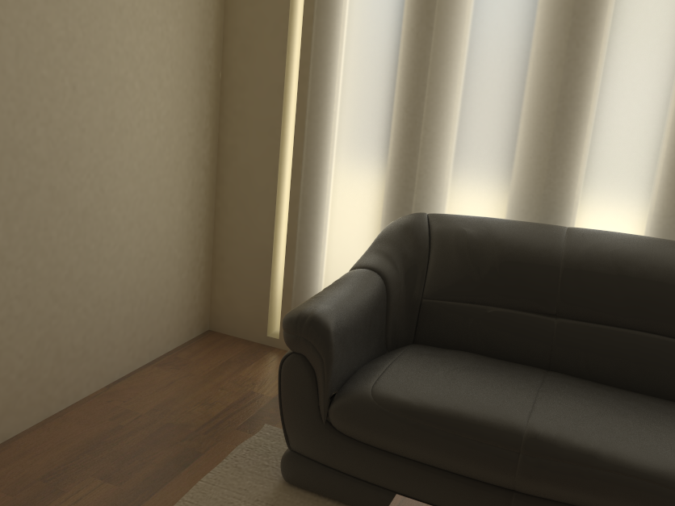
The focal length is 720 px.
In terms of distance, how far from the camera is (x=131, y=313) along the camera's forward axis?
125 inches

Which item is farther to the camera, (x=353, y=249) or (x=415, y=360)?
(x=353, y=249)

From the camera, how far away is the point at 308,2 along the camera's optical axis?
320 centimetres

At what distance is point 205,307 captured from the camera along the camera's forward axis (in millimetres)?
3744

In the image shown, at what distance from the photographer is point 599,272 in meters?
2.55

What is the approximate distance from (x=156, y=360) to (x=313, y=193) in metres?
1.09

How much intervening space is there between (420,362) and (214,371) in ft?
3.94

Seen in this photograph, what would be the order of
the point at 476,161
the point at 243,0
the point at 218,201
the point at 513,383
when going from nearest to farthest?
the point at 513,383 < the point at 476,161 < the point at 243,0 < the point at 218,201

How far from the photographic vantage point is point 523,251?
266cm

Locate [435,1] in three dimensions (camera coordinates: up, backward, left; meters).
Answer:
(1.05, -2.96, -0.41)

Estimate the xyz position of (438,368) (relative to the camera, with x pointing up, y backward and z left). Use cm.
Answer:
(-40, -248, -35)

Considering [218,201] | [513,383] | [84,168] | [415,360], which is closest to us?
[513,383]

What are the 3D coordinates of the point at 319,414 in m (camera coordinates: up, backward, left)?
(-0.54, -2.40, 0.06)

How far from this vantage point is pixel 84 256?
9.28 ft

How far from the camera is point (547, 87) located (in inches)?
113

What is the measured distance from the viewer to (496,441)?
7.06 ft

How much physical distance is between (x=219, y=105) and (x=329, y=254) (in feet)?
3.01

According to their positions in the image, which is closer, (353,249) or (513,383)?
(513,383)

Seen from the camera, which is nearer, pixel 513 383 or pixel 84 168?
pixel 513 383

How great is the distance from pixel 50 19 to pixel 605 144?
6.93 ft

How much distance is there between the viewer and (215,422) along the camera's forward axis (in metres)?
2.90

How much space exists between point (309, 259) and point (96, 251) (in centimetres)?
102

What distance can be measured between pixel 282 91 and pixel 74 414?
5.51 feet
